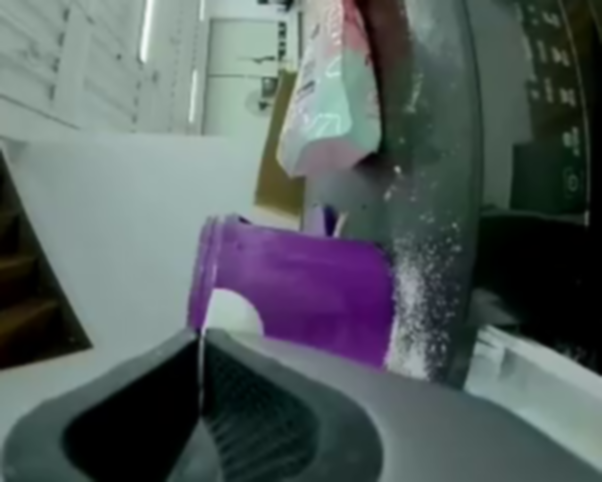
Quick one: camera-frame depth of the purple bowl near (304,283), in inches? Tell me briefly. Around 10.4 inches.
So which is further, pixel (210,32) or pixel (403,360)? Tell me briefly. Pixel (210,32) is the farther one.
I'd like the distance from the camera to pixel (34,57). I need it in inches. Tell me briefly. Maybe 57.0 inches.
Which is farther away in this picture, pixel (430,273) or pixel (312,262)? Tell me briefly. Pixel (312,262).
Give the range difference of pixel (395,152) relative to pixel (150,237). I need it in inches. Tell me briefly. -49.7 inches.
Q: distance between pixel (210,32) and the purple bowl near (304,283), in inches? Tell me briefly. The distance is about 222.4 inches.
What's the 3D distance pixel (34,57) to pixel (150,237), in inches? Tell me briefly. Around 66.1 inches.
